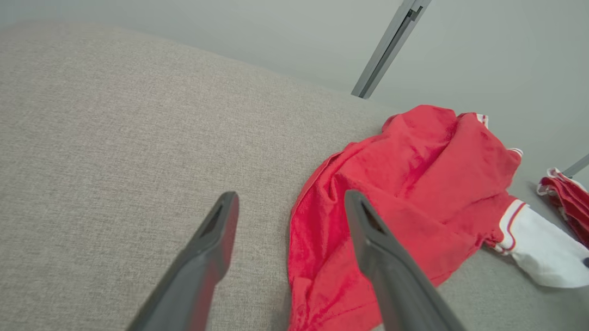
Next: the garment at (413, 189) or the spot at pixel (89, 239), which is closer to the camera? Answer in a sentence.

The spot at pixel (89, 239) is closer to the camera.

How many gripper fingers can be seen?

Two gripper fingers can be seen.

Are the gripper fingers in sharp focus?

No, they look blurry.

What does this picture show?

A two-fingered gripper is held above a grey-beige surface with crumpled red cloth trimmed in white lying on it, and another red cloth item is partly visible at the right edge.

